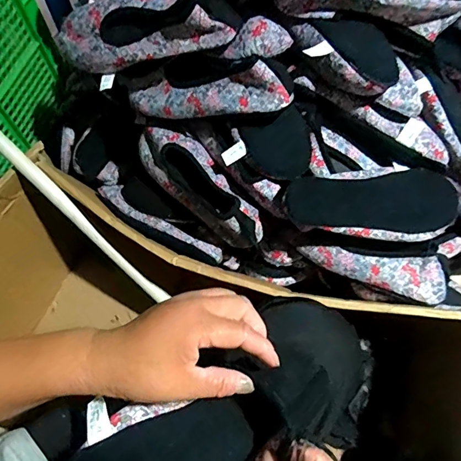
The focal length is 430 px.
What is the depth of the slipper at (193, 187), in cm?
61.9
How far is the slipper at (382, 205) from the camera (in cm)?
58.8
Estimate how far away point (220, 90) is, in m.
0.555
